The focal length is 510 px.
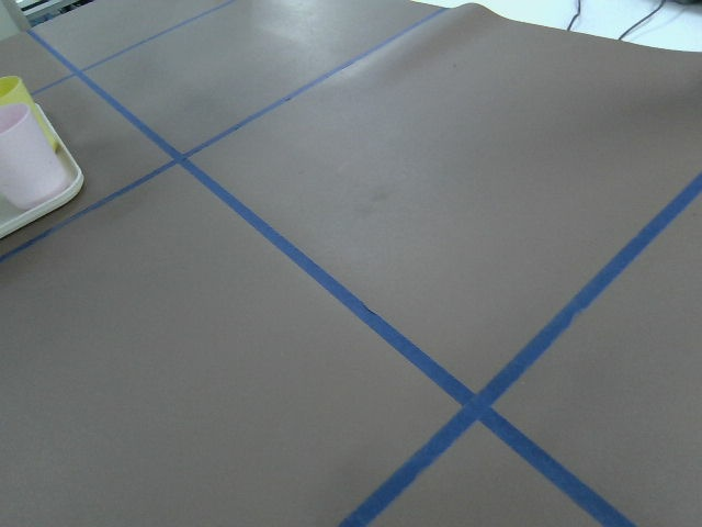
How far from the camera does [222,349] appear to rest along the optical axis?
13.20 inches

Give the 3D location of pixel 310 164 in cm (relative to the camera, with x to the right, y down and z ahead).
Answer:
(-3.8, -9.0, 46.9)

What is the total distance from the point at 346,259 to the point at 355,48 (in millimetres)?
366

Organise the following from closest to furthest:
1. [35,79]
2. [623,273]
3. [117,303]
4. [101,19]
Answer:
[623,273]
[117,303]
[35,79]
[101,19]

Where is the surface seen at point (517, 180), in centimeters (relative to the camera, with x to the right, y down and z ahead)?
(12.8, -6.3, 39.3)

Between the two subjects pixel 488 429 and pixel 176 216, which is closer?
pixel 488 429

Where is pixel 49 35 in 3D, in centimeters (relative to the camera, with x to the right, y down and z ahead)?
(-57.8, -43.3, 96.6)

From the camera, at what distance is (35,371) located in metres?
0.36

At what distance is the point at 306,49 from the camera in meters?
0.66

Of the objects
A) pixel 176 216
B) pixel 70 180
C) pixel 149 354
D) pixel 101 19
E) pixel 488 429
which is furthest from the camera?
pixel 101 19

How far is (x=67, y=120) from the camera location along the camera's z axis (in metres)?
0.66

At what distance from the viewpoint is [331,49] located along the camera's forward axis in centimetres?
64.2

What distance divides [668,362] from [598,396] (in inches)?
1.70

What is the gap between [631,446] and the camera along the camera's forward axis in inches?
9.53

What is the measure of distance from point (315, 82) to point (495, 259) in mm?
347

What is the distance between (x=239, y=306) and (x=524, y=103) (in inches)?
12.41

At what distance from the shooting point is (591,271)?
31.8cm

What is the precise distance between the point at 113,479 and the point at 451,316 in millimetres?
217

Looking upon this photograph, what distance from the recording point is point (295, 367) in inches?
12.34

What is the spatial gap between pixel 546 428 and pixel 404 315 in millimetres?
107

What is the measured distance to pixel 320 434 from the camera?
0.915 ft

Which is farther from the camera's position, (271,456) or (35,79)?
(35,79)

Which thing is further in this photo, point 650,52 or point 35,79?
point 35,79
